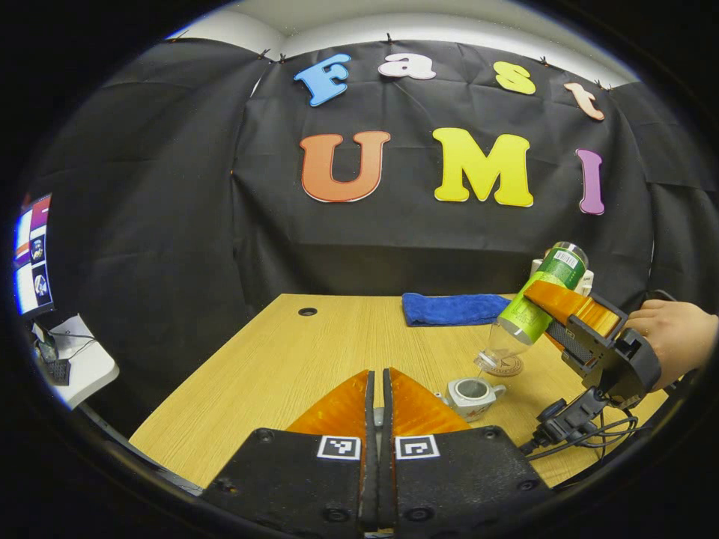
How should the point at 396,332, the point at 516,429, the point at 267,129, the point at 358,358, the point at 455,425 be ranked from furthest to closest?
the point at 267,129, the point at 396,332, the point at 358,358, the point at 516,429, the point at 455,425

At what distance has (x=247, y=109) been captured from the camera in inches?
26.64

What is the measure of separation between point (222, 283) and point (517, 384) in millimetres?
873

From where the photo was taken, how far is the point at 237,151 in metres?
0.70

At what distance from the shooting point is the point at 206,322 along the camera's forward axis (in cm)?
66.2

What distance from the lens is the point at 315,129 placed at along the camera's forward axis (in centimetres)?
70.9

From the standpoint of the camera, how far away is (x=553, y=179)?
542 mm

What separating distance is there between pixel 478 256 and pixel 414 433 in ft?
2.32

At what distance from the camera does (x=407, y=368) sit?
371 mm

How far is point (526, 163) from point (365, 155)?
0.54 metres

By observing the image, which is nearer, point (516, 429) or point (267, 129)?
point (516, 429)

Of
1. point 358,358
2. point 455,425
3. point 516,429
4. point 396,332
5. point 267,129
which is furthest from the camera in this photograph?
point 267,129

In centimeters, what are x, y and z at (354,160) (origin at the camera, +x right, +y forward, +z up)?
(-2.1, 70.4, 40.5)

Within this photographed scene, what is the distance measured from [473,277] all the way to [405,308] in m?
0.27

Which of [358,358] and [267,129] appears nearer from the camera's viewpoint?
[358,358]

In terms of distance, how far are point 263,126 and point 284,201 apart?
38.0 cm

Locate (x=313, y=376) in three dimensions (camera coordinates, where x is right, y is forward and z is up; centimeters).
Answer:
(-7.8, 34.8, -19.9)

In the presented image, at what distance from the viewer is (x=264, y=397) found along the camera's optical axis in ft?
0.93

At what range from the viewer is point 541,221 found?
590 mm

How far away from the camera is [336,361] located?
0.40m

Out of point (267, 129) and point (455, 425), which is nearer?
point (455, 425)

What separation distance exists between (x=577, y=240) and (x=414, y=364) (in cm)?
75.6

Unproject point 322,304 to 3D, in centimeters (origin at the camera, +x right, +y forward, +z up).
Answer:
(-11.1, 69.2, -11.7)
